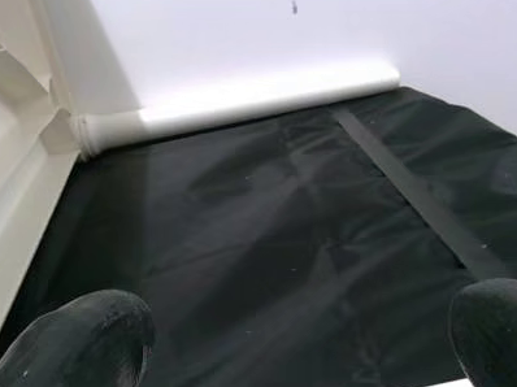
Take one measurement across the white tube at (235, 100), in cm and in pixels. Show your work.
Real span ≈ 36.6 cm
Edges: (77, 135), (391, 66)
Span in the image = √((391 − 77)² + (135 − 66)²) = 321 px
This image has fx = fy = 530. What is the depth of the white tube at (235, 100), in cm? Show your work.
Distance from the camera = focal length × real span ÷ span in the image = 530 × 36.6 ÷ 321 = 60.4 cm
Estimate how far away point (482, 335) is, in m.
0.089
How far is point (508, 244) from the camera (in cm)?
33.5
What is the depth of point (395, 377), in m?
0.252
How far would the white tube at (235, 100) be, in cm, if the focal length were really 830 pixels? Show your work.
Distance from the camera = focal length × real span ÷ span in the image = 830 × 36.6 ÷ 321 = 94.6 cm
